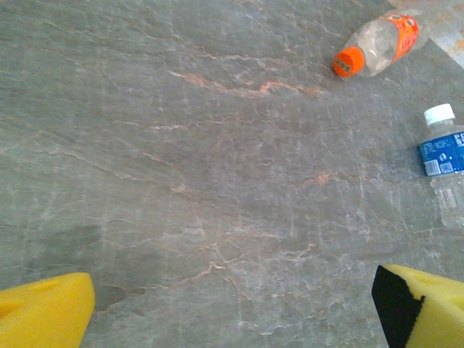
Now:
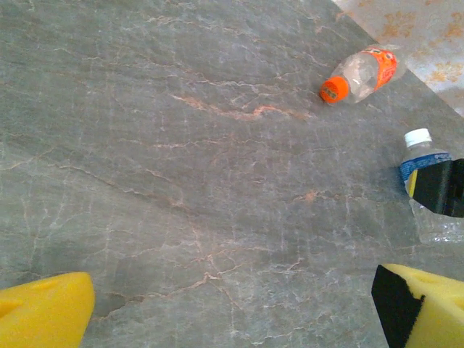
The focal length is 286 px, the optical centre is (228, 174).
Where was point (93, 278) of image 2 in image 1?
[91, 273]
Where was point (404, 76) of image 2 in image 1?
[425, 45]
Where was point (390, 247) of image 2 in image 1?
[406, 231]
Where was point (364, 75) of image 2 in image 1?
[381, 44]
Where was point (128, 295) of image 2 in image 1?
[128, 287]
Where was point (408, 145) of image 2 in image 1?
[428, 123]
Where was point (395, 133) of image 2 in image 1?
[414, 109]
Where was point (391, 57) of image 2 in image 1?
[412, 24]
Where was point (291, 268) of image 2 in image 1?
[301, 255]
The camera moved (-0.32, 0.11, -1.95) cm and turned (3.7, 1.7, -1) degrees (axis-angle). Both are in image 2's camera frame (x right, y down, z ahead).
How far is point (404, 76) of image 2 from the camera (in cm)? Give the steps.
In image 1: (425, 45)
Lens distortion: small
With the camera's turn undone = (425, 45) rotated by (-3.7, -1.7, 1) degrees = (410, 72)
Disparity in x = 410 - 404 = 6 px, too small to triangulate
Depth ≈ 51.7 cm
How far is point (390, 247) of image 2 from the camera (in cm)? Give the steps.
In image 1: (406, 231)
Lens distortion: small
With the camera's turn undone = (406, 231) rotated by (-3.7, -1.7, 1) degrees = (396, 252)
Disparity in x = 396 - 390 = 6 px, too small to triangulate
Depth ≈ 37.3 cm
